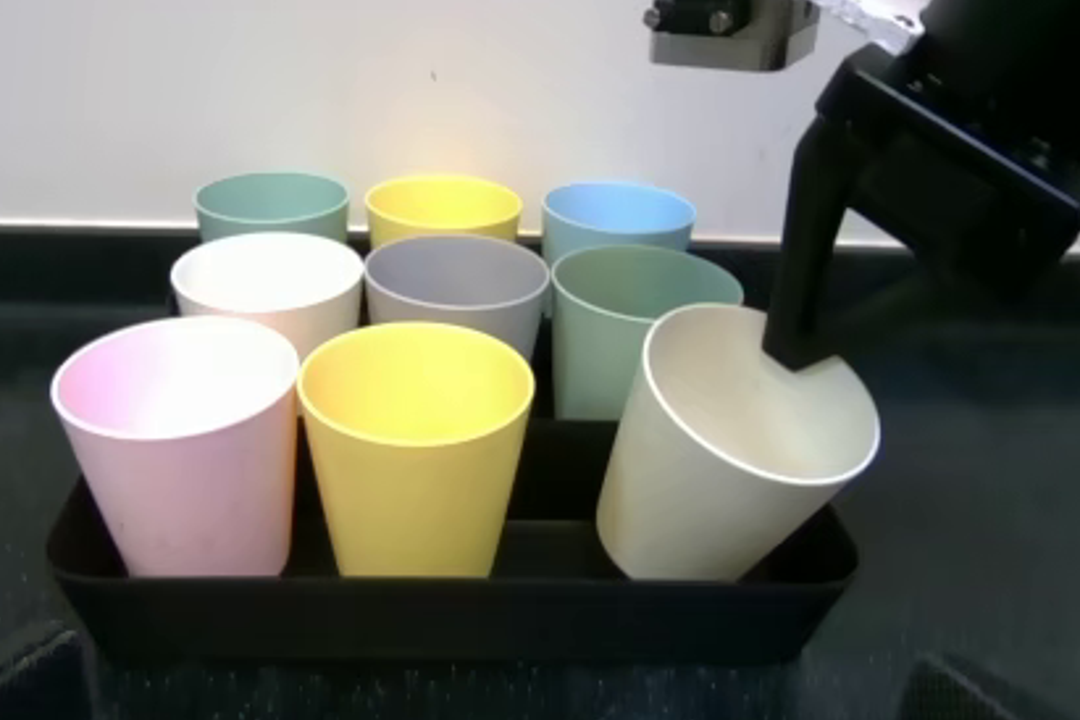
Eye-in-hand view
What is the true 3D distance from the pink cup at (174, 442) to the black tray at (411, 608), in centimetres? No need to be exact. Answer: 9 centimetres.
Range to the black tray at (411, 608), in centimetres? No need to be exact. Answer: 27 centimetres.
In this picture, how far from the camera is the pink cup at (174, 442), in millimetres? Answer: 239 millimetres.
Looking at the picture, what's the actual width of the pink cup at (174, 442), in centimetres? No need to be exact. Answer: 6 centimetres.
